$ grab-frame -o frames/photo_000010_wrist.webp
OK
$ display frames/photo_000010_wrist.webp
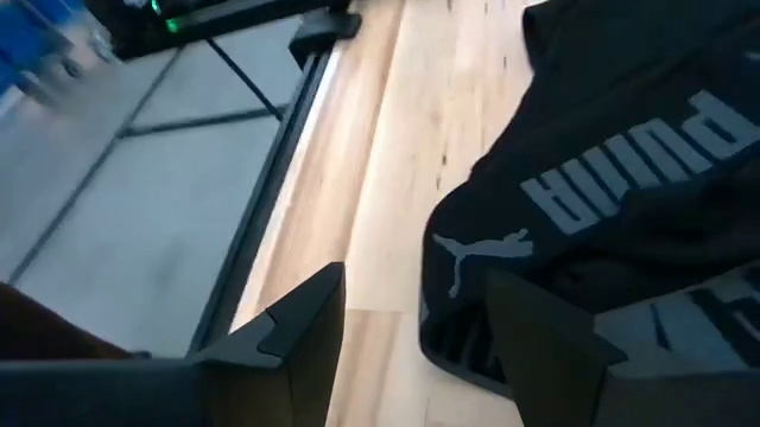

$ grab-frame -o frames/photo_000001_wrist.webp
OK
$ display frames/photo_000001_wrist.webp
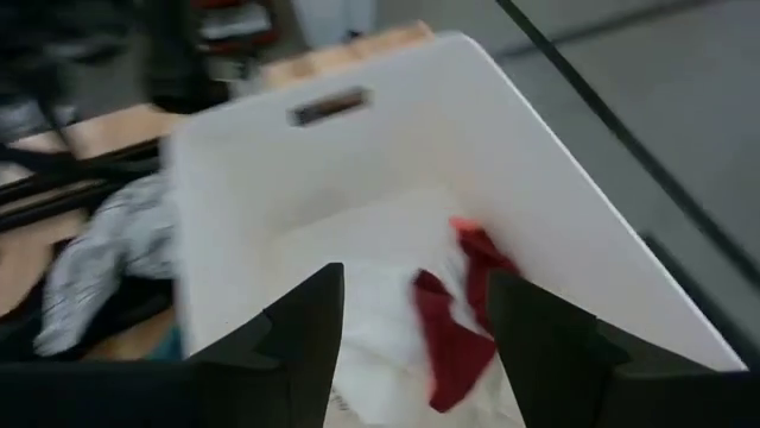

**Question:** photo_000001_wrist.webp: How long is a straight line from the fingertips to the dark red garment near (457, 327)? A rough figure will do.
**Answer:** 28 cm

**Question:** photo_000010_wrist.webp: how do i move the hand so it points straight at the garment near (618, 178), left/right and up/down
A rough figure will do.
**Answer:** right 6 cm, then up 2 cm

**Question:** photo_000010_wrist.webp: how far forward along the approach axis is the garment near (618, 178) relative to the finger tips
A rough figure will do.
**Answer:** 2 cm

